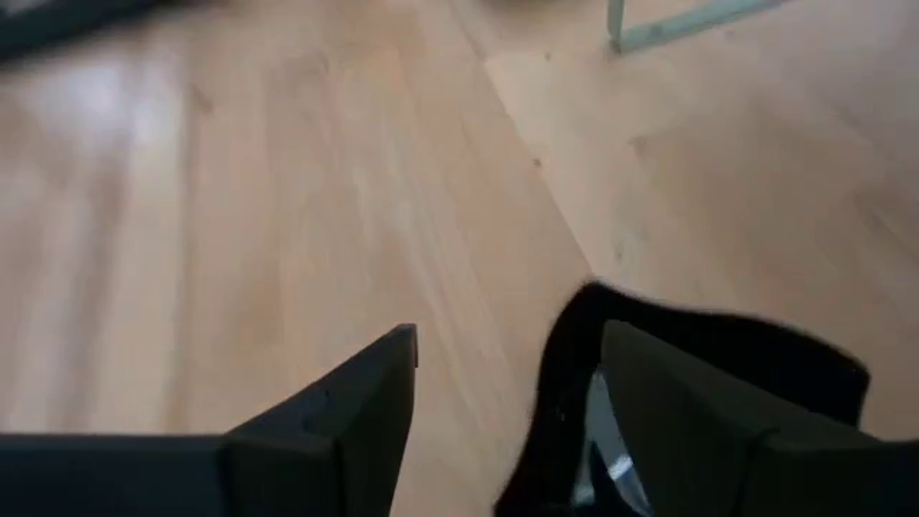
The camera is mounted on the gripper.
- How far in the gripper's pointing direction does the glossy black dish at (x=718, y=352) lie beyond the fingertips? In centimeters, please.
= 5.2
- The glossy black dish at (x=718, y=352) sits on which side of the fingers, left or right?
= right
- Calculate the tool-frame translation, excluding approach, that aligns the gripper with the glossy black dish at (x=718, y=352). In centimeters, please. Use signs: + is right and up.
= [8.5, -3.6]
